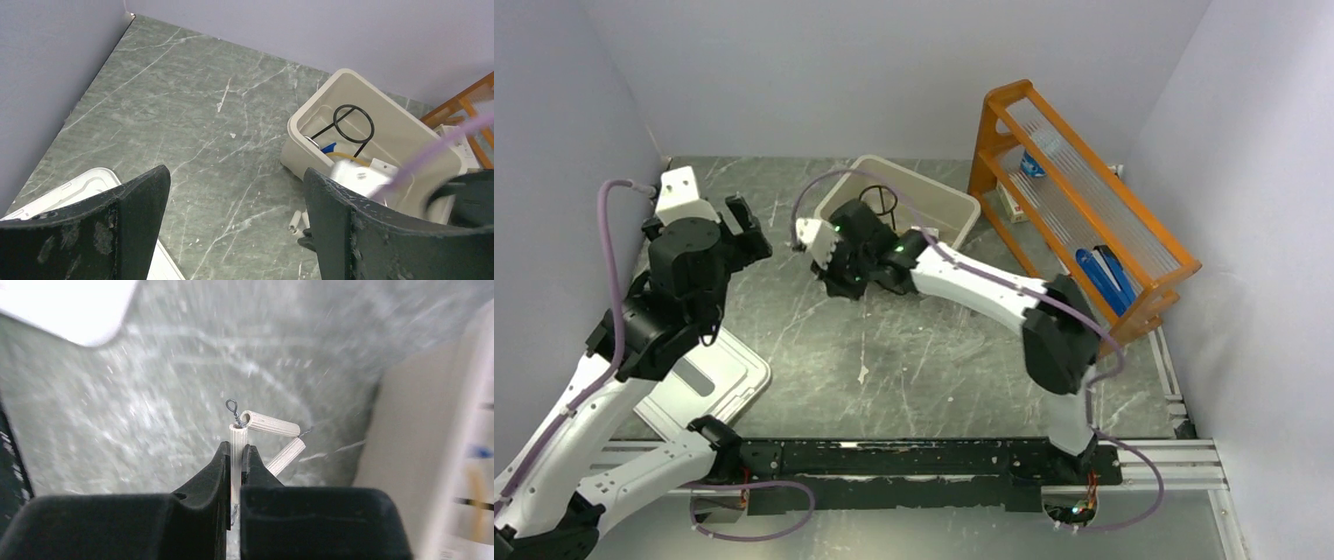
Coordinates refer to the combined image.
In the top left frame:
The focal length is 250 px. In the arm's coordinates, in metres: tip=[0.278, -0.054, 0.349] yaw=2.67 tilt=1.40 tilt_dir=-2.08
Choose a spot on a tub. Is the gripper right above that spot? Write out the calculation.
Tub: pixel (343, 76)
Where the gripper would land: (199, 242)
Offset right in the picture ≈ 0.242 m
Offset up in the picture ≈ 0.298 m
Picture right, in the arm's axes = (cos(yaw), sin(yaw)) = (cos(2.67), sin(2.67)) = (-0.891, 0.454)
Picture up, in the arm's axes = (-sin(yaw), cos(yaw)) = (-0.454, -0.891)
Move = offset right × picture right + offset up × picture up = 0.242 × (-0.891, 0.454) + 0.298 × (-0.454, -0.891) = (-0.351, -0.156) m
New position = tip + move = (0.278, -0.054) + (-0.351, -0.156) = (-0.073, -0.210) m
Distance to move = √((-0.351)² + (-0.156)²) = 0.384 m
Lined up (within 0.02 m)? 0.384 ≥ 0.02, so no
